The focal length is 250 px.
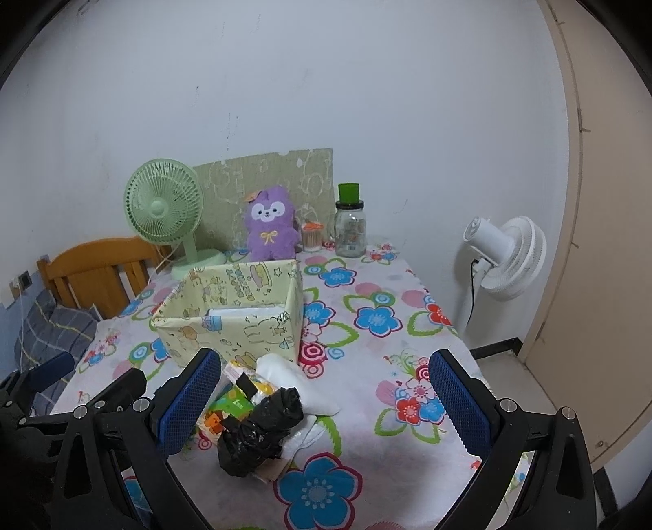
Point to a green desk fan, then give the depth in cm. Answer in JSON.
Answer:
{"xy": [167, 212], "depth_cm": 48.2}

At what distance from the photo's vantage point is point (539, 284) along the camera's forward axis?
94.2 centimetres

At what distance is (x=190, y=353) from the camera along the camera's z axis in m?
0.308

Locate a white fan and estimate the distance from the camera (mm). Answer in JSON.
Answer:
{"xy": [505, 257], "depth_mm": 624}

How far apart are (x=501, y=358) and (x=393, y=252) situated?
1.089 m

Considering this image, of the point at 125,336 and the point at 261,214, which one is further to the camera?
the point at 261,214

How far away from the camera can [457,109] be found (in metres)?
0.593

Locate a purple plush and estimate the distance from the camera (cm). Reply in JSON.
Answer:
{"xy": [271, 230], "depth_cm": 62.9}

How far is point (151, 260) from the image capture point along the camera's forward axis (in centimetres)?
75.3

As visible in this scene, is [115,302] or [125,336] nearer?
[125,336]

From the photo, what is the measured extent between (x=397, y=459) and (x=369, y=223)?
676 millimetres

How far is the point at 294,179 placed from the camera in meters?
0.695

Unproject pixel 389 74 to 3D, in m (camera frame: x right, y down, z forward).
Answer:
(0.195, -0.610, 0.545)

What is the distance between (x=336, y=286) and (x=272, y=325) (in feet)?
0.821

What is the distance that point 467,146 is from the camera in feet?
2.143

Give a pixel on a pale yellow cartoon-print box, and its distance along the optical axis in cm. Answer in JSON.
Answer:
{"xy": [228, 326], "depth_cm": 29.1}

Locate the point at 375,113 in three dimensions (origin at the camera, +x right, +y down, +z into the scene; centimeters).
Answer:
(15.2, -48.5, 60.9)

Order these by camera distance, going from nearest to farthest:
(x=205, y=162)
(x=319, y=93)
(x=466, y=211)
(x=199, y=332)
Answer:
(x=199, y=332) < (x=319, y=93) < (x=205, y=162) < (x=466, y=211)

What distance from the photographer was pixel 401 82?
55.8 cm

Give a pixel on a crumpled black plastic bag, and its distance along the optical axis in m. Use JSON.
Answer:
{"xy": [261, 432], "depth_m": 0.198}

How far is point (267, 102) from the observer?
1.887ft

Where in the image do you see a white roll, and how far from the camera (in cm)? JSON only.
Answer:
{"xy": [294, 379], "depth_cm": 25.5}

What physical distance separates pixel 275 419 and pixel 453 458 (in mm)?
193
